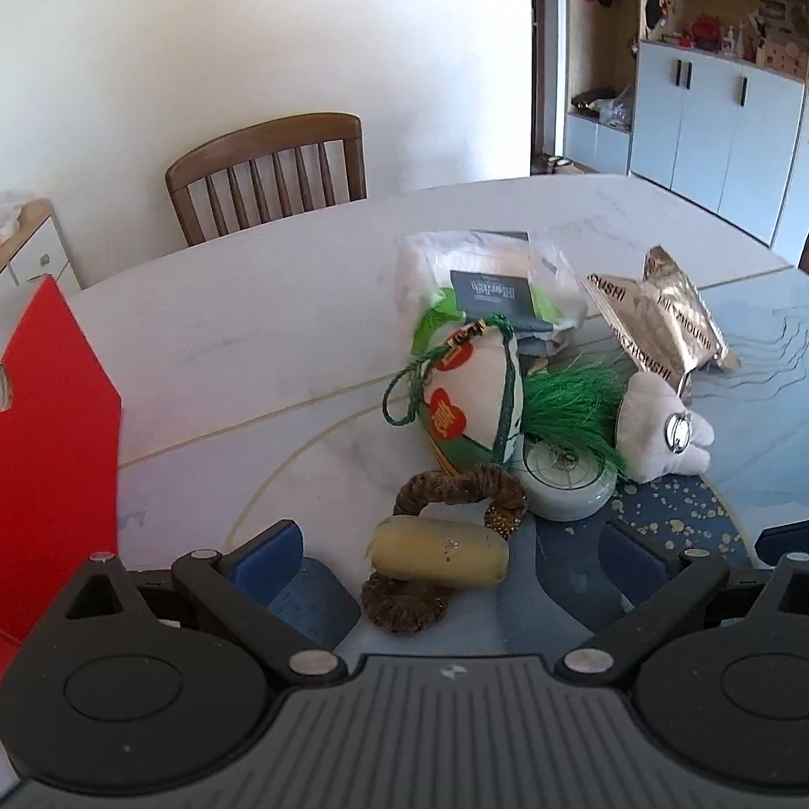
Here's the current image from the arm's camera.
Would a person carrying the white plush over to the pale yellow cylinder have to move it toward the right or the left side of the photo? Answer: Left
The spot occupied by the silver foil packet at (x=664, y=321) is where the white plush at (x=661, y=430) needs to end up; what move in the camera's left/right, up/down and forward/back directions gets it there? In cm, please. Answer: 2.1 centimetres to the right; 5.9 centimetres up; 3.6 centimetres forward
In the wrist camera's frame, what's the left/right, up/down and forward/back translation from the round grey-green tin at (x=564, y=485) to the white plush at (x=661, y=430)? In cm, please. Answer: 4.7 centimetres to the right; 2.4 centimetres up; 0.0 centimetres forward
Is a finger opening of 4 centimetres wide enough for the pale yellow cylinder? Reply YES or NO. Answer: YES
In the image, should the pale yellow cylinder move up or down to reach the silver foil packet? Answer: Up
